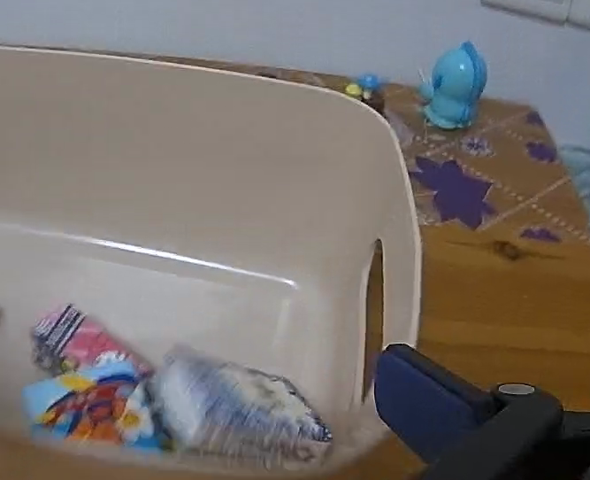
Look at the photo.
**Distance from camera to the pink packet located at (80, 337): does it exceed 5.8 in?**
Yes.

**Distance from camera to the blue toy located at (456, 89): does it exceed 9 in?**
Yes.

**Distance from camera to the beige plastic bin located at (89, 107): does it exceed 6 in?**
Yes.

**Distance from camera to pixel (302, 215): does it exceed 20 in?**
No.

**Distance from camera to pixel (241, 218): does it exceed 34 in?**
No.

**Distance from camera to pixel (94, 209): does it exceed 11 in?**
Yes.

